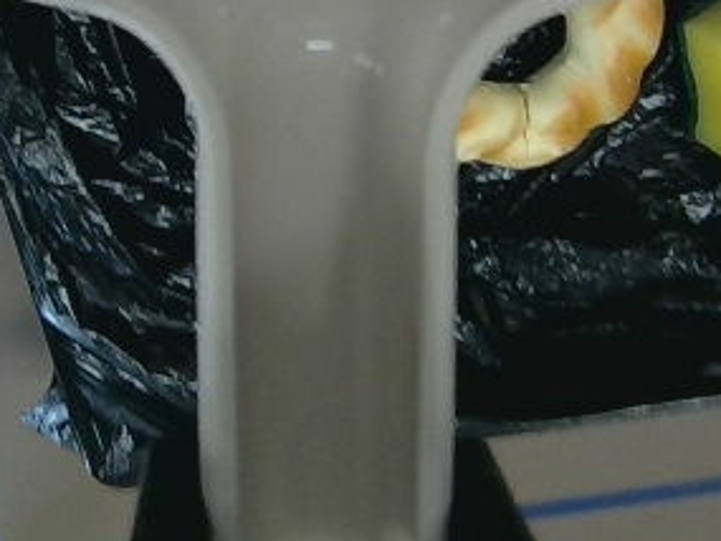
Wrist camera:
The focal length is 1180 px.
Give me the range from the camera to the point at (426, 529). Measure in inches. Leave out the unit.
5.8
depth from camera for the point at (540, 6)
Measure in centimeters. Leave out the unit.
14.6
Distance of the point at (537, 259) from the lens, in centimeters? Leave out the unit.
49.9
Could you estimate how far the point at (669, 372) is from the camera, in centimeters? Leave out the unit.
50.0
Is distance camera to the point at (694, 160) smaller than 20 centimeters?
No.
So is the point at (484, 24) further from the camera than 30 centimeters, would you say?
No.
